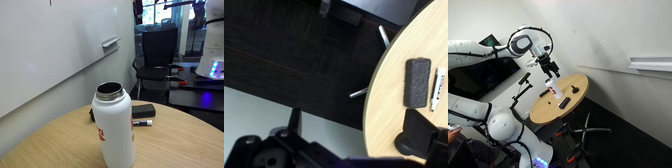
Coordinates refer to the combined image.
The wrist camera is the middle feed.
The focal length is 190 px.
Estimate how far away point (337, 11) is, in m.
1.06
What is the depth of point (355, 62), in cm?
121.1
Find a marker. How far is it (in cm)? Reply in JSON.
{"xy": [438, 88], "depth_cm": 48.5}
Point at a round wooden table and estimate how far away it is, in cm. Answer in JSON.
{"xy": [382, 116], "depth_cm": 52.1}
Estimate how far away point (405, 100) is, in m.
0.50
